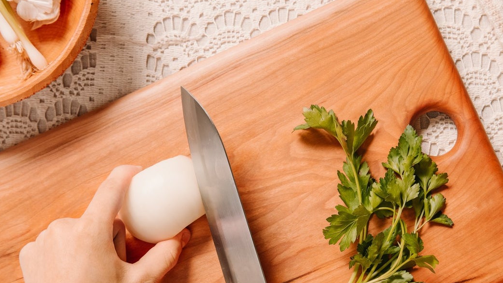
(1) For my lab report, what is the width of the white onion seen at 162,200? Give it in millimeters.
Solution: approximately 69 millimeters
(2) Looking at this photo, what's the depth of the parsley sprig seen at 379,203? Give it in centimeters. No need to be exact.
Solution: approximately 51 centimeters
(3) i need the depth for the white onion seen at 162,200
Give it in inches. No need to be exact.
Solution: approximately 19 inches
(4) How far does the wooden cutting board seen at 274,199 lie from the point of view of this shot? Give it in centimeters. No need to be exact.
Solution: approximately 53 centimeters
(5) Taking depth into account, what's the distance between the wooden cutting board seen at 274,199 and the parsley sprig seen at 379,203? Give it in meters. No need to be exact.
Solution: approximately 0.08 meters
